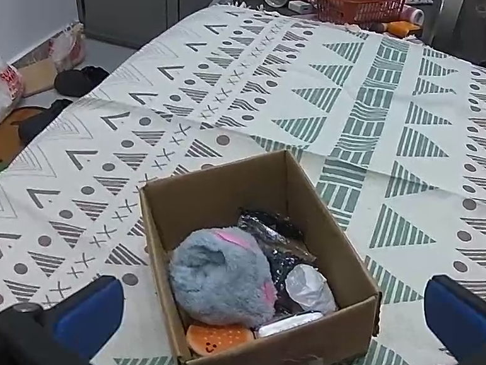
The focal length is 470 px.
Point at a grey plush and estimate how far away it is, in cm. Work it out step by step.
Location: (222, 283)
Opposite edges: (219, 229), (224, 324)
Span in pixels = sqrt((224 - 219)^2 + (324 - 229)^2) = 95 px
Actual span: about 8.0 cm
Depth = focal length * actual span / span in pixels = 470 * 8.0 / 95 = 39.6 cm
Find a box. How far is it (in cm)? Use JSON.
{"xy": [180, 204], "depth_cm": 46.1}
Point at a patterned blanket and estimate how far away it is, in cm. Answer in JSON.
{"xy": [443, 164], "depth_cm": 59.7}
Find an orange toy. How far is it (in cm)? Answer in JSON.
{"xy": [205, 341], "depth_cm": 36.9}
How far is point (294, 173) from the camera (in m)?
0.459
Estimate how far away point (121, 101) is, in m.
0.683
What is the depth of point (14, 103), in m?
1.356
